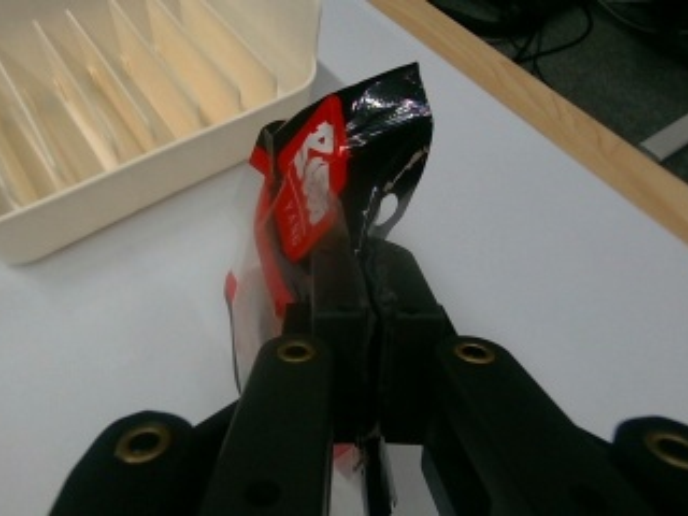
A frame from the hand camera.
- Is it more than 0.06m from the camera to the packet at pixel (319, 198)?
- Yes
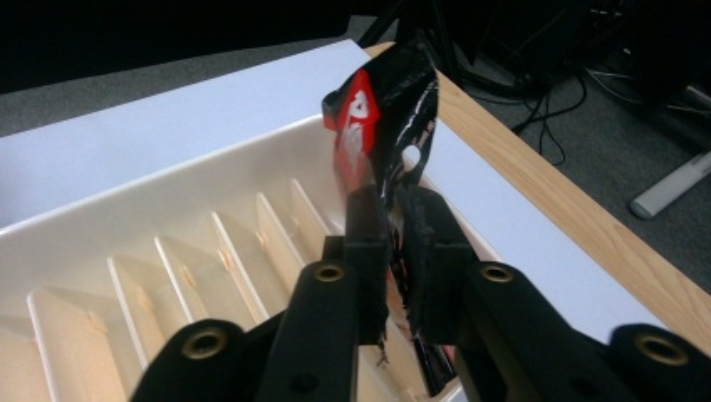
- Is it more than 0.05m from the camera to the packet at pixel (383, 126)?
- Yes
